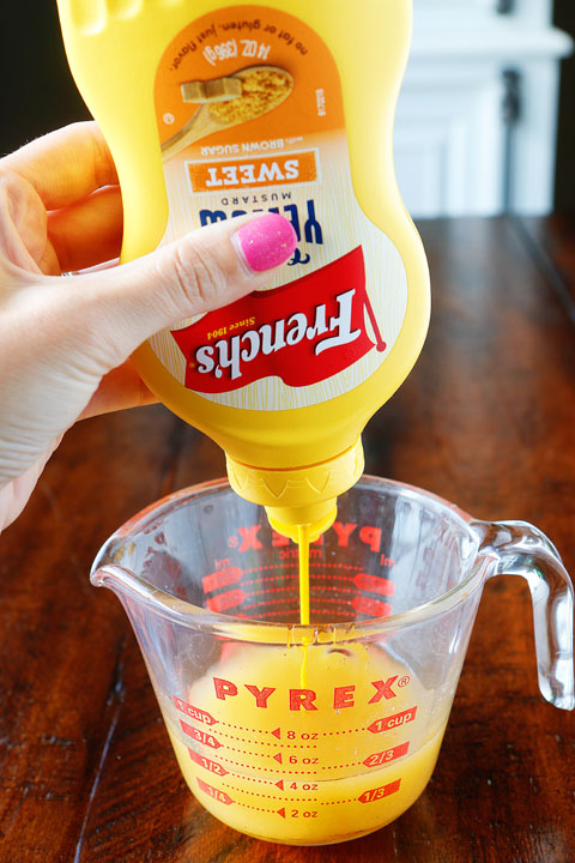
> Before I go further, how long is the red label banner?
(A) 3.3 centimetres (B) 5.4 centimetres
B
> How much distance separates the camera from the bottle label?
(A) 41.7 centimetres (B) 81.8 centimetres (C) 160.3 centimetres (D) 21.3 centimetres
A
